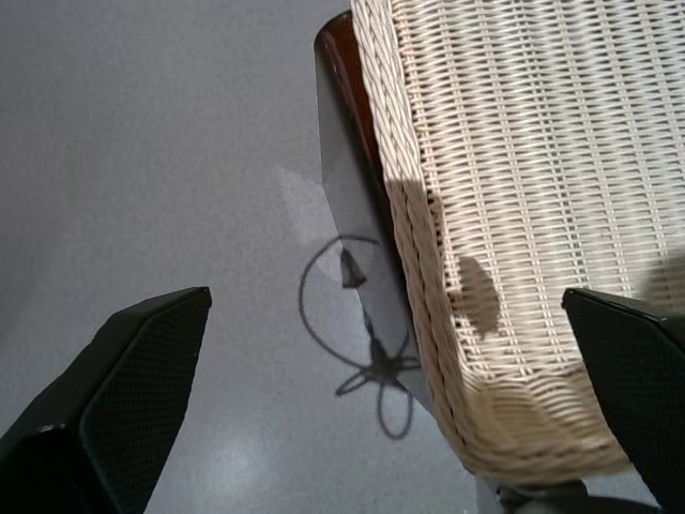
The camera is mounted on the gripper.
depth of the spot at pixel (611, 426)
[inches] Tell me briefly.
The spot at pixel (611, 426) is at a depth of 3.6 inches.
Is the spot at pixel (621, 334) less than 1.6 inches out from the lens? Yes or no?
no
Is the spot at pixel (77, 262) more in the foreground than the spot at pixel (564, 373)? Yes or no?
no
